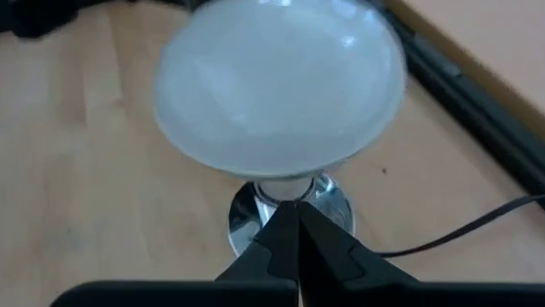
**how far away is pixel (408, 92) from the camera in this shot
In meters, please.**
0.343m.

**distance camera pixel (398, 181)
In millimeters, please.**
283mm.

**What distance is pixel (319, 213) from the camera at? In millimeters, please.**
95mm.

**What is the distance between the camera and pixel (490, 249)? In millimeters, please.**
244mm.

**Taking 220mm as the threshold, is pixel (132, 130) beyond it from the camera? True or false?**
True.

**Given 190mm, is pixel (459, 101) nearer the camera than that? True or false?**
False.

